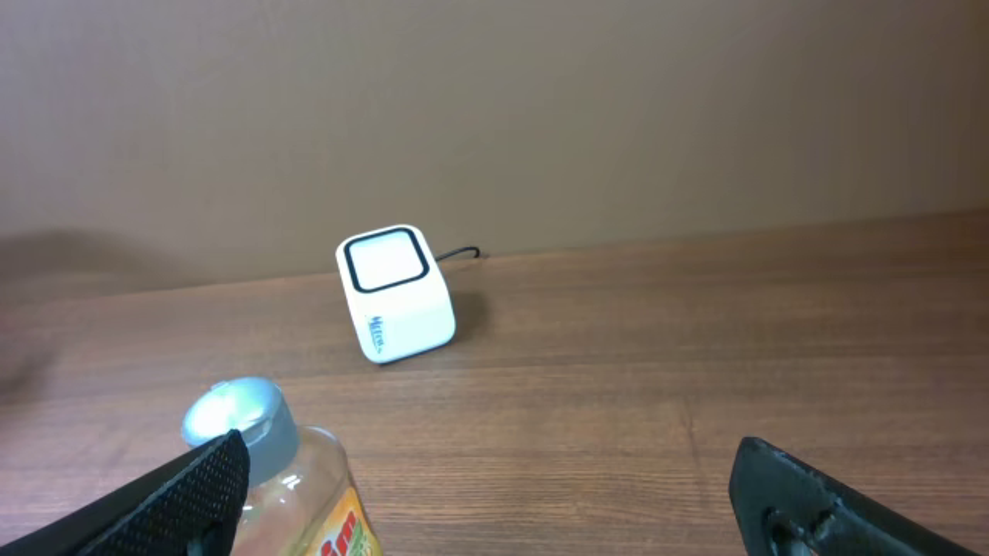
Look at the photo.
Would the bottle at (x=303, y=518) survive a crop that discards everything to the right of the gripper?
Yes
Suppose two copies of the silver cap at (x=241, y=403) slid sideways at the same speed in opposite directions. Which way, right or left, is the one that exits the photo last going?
Right
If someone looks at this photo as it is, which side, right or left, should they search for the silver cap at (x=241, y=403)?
Left
